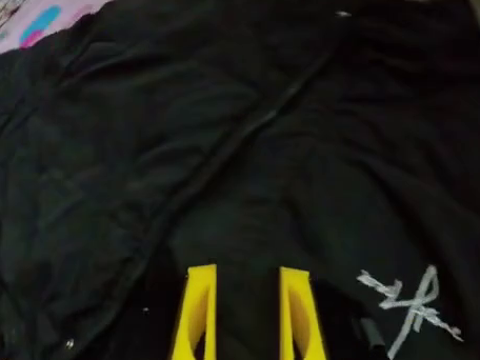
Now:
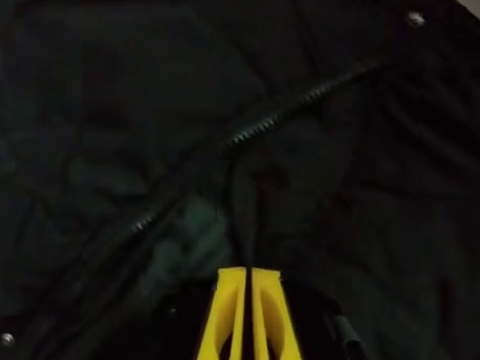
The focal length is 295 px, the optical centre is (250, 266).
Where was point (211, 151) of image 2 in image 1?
[242, 138]
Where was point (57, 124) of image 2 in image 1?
[119, 157]
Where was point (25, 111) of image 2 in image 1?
[88, 157]
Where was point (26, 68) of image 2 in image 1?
[82, 130]
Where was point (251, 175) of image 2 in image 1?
[275, 145]
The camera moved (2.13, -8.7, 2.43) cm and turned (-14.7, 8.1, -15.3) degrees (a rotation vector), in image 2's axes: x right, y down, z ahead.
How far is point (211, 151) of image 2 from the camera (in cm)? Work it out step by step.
In image 1: (242, 138)
Lens distortion: too large to triangulate
Depth by eye: about 15.9 cm
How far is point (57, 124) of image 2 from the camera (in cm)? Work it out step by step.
In image 1: (119, 157)
Lens distortion: too large to triangulate
Depth by eye: about 16.3 cm
